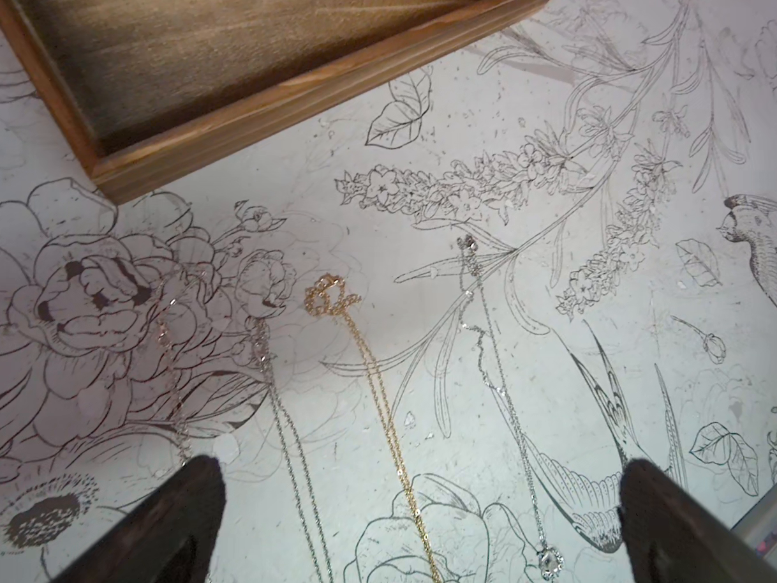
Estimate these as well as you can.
Distance from the jaw tips to the small pendant at (548, 557) along the approach axis? Tell me briefly. Around 7.5 centimeters to go.
Please say whether the small pendant at (548, 557) lies to the right of the robot's hand. True or false? True.
Self-check: in my camera frame, up or down to aim at the small pendant at (548, 557)? Tell me briefly. The answer is down.
